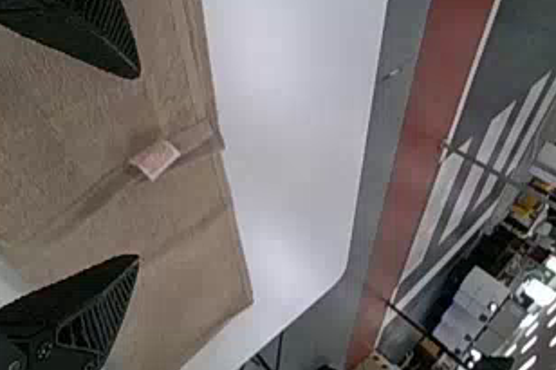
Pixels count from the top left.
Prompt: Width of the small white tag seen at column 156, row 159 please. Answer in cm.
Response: 3.0 centimeters or so.

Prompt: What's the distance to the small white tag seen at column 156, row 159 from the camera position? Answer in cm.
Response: The small white tag seen at column 156, row 159 sits about 29.4 centimeters away.

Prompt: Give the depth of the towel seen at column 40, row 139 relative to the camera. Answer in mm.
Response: Depth: 240 millimeters.

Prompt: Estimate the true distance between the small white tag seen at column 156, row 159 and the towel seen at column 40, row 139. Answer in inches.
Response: It's about 3.0 inches.

